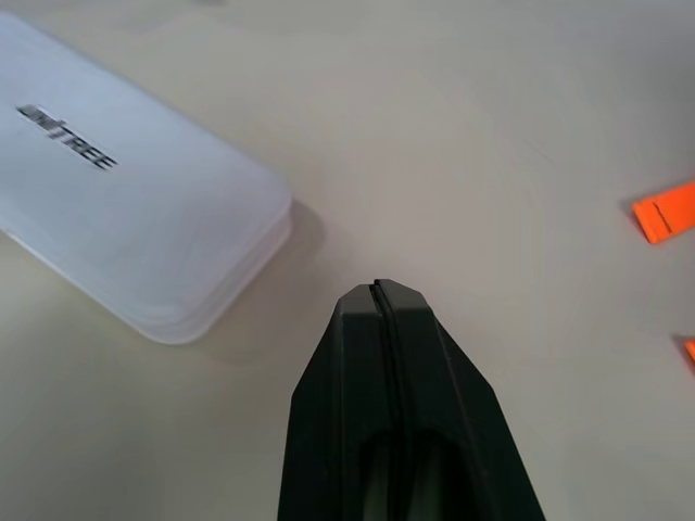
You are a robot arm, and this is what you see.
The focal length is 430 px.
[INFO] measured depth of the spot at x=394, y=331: 7.0 centimeters
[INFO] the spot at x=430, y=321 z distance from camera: 7.3 centimeters
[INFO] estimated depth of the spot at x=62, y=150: 15.1 centimeters
